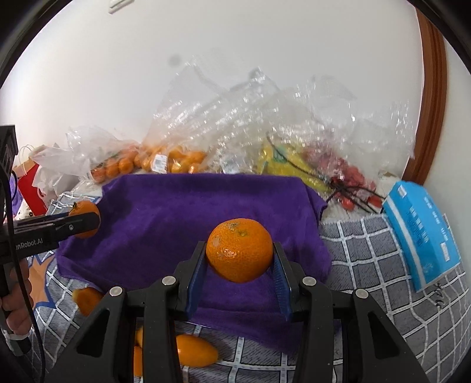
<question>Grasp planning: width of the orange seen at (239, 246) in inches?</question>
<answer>1.5</answer>
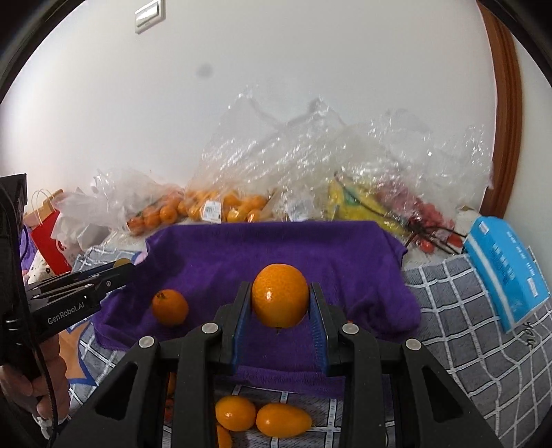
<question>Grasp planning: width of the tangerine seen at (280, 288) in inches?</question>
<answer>1.2</answer>
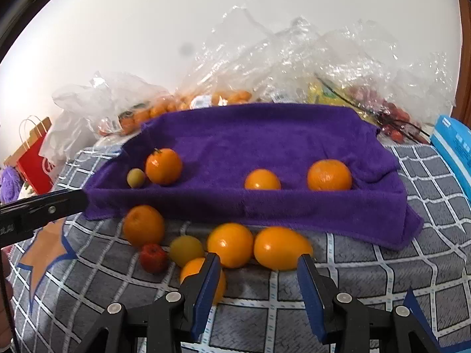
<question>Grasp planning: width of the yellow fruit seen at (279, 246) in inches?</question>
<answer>1.6</answer>
